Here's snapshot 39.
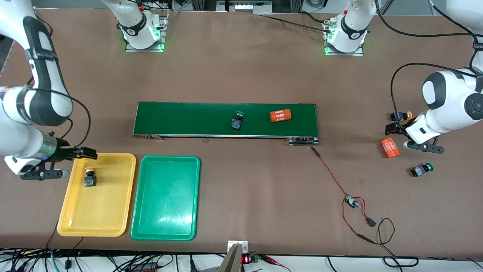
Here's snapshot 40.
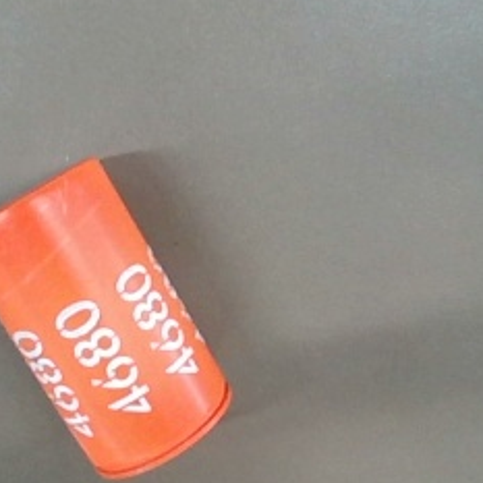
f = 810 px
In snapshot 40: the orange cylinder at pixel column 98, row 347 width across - 2in
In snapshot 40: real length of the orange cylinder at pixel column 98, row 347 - 3in
